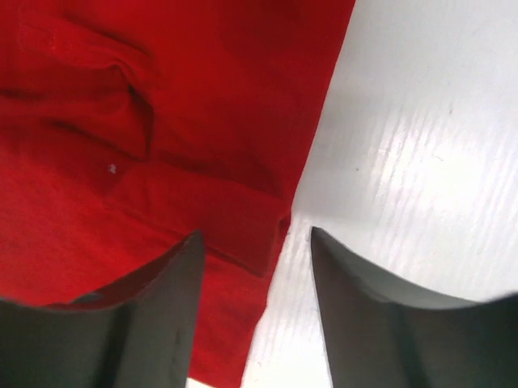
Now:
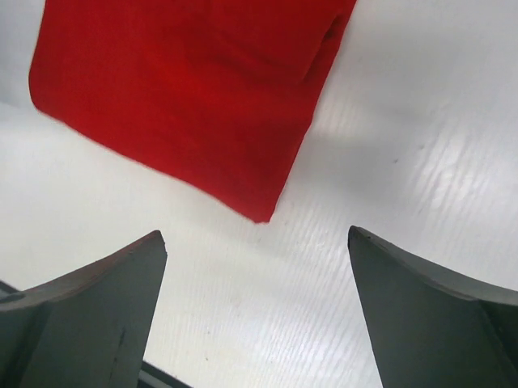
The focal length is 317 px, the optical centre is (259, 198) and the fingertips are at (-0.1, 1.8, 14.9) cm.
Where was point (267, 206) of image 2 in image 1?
[239, 366]
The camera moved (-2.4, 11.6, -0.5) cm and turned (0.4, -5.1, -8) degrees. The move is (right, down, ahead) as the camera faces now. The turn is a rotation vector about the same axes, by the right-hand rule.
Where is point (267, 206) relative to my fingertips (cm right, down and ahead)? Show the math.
Match in image 1: (239, 366)
Lens distortion: small
Corrected for the turn = (239, 366) rotated by (-0.4, 5.1, 8) degrees = (244, 366)
Disparity in y = 366 - 206 = 160 px
Pixels from centre = 366 - 198 = 168 px
Depth = (focal length * move down - pixels from centre * move ahead) / disparity = (317 * 11.6 - 168 * (-0.5)) / 160 = (3677.2 - (-84)) / 160 = 3761.2 / 160 = 23.5 cm
Right of the camera = (x - centre x) * depth / focal length = (267 - 259) * 23.5 / 317 = 0.6 cm
Down from the camera = (y - centre y) * depth / focal length = (206 - 198) * 23.5 / 317 = 0.6 cm
From the fingertips = (right, down, depth) - fingertips = (0.6, 0.6, 23.5) - (-0.1, 1.8, 14.9) = (0.7, -1.2, 8.6) cm
Between the fingers? no
